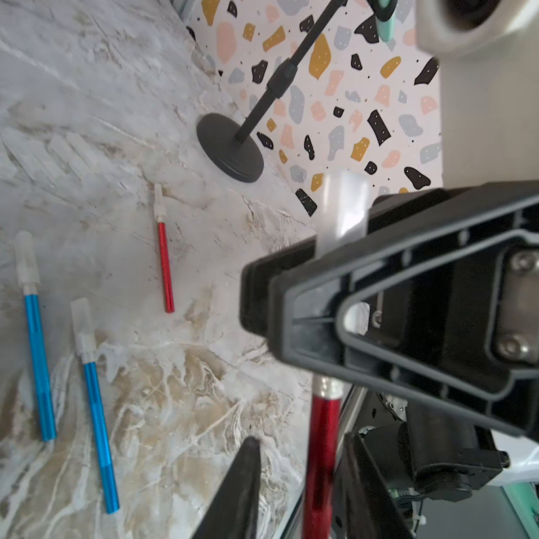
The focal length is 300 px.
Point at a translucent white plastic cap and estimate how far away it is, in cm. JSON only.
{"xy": [81, 313], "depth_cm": 22.9}
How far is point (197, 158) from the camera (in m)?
0.419
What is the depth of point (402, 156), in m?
0.554
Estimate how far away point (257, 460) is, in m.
0.086
